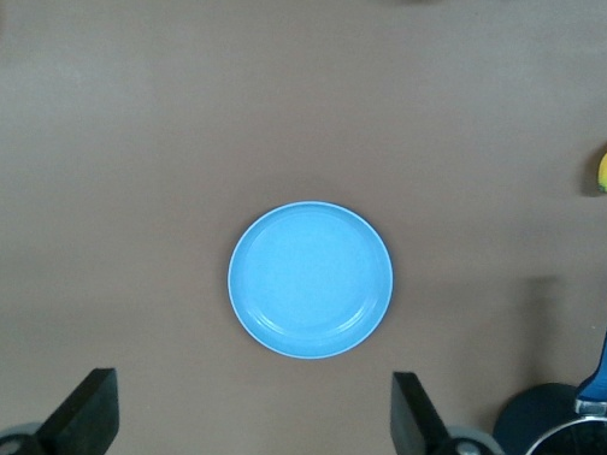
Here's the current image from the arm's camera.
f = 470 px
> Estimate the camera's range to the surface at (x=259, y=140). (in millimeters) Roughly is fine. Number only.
550
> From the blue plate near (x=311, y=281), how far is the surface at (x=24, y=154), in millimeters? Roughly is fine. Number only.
380
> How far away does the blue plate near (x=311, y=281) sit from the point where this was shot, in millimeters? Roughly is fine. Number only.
583
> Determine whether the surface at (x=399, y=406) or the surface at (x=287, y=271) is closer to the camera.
surface at (x=399, y=406)
